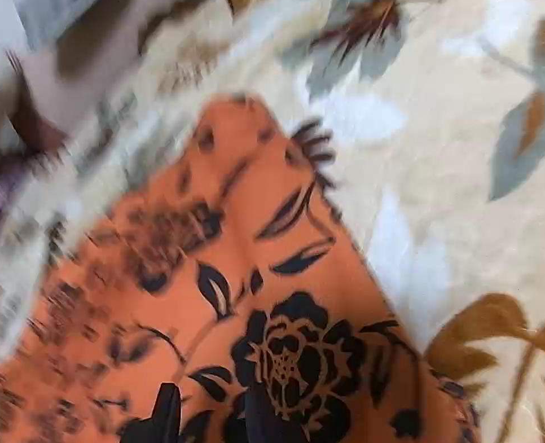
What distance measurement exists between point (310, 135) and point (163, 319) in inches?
5.97

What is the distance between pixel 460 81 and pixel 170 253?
21.1 centimetres

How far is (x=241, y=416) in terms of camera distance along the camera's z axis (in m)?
0.13

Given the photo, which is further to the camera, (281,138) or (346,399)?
(281,138)

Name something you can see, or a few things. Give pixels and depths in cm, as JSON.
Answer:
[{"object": "garment", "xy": [240, 219], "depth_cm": 17.8}]

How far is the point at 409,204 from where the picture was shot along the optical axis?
16.7cm

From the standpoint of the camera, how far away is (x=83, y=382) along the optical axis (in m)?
0.20

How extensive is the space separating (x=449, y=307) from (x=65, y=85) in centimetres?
65.6

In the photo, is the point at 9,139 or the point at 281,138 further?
the point at 9,139

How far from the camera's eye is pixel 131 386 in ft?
0.55

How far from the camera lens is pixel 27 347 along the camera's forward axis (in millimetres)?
306

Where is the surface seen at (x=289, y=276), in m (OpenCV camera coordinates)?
(0.007, 0.023, 0.143)

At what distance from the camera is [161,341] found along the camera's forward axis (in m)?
0.17

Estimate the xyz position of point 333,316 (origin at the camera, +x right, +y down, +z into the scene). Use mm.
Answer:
(24, 35, 127)

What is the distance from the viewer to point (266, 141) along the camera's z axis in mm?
199

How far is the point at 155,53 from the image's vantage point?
48.4 cm

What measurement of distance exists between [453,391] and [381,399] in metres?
0.04

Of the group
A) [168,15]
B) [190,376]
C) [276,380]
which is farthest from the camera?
[168,15]
